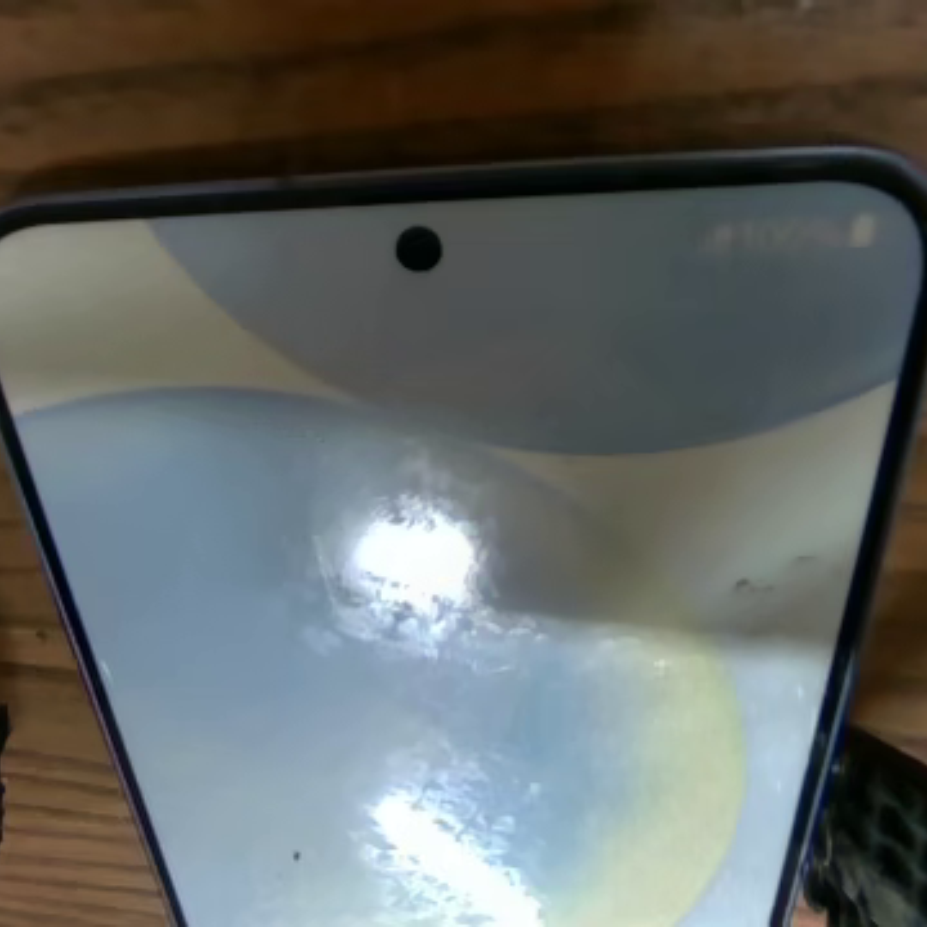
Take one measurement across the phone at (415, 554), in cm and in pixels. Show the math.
Physical size ≈ 8.0 cm
Endpoints: (51, 572), (884, 531)
Size in the image = √((884 - 51)² + (572 - 531)²) = 834 px
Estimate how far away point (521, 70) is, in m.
0.062
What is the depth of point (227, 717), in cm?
9.2
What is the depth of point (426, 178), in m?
0.066
